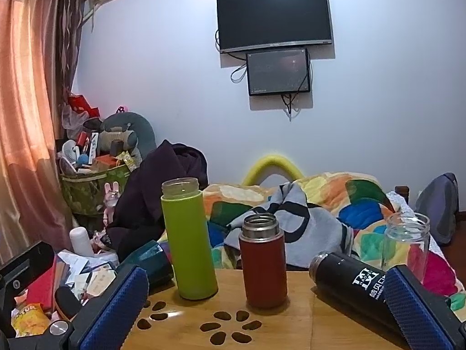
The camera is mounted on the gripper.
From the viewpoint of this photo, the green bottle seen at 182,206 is 37 centimeters away.
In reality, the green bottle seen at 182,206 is 6 centimeters wide.
